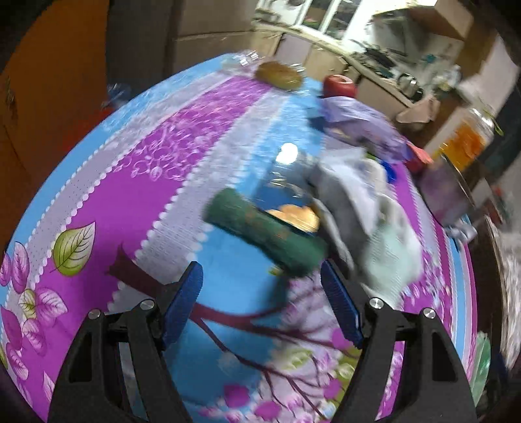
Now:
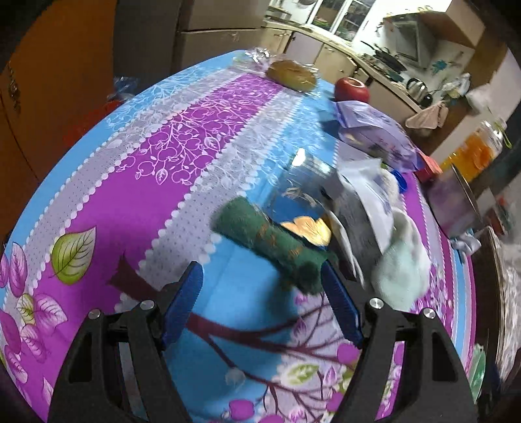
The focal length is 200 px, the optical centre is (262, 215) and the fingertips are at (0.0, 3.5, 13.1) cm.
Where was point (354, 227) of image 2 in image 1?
[340, 212]
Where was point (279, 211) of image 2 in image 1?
[266, 200]
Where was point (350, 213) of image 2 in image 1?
[334, 199]
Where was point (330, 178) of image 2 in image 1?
[314, 168]
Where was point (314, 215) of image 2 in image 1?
[301, 203]
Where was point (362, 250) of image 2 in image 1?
[349, 234]
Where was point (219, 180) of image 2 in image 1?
[210, 175]
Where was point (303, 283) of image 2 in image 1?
[292, 267]
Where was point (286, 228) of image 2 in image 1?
[273, 216]
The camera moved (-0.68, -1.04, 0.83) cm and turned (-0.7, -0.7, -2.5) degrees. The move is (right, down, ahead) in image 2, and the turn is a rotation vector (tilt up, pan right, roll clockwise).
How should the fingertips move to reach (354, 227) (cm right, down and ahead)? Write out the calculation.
Match in image 1: (340, 212)
Lens distortion: small
Corrected for the turn = (340, 212) rotated by (0.7, 0.7, 2.5) degrees = (343, 213)
Shift in y = 213 - 227 = -14 px
Pixels from centre = 213 - 215 = -2 px
Depth = (focal length × move down - pixels from centre × move ahead) / shift = (200 × (-1.04) - (-2) × 0.83) / (-14) = (-208 - (-1.66)) / (-14) = -206.34 / (-14) = 14.7 cm
Right of the camera ≈ 7.3 cm
Down from the camera ≈ 1.0 cm
Offset = (right, down, depth) - fingertips = (7.3, 1.0, 14.7) - (0.0, 3.5, 13.1) = (7.3, -2.5, 1.6) cm
Between the fingers? no
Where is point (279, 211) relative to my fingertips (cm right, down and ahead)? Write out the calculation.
Match in image 1: (266, 200)
Lens distortion: small
Corrected for the turn = (266, 200) rotated by (0.7, 0.7, 2.5) degrees = (269, 198)
Shift in y = 198 - 211 = -13 px
Pixels from centre = 198 - 215 = -17 px
Depth = (focal length × move down - pixels from centre × move ahead) / shift = (200 × (-1.04) - (-17) × 0.83) / (-13) = (-208 - (-14.11)) / (-13) = -193.89 / (-13) = 14.9 cm
Right of the camera = (x - centre x) × depth / focal length = (279 - 262) × 14.9 / 200 = 1.3 cm
Down from the camera = (y - centre y) × depth / focal length = (211 - 215) × 14.9 / 200 = -0.3 cm
Offset = (right, down, depth) - fingertips = (1.3, -0.3, 14.9) - (0.0, 3.5, 13.1) = (1.3, -3.8, 1.8) cm
Between the fingers? no
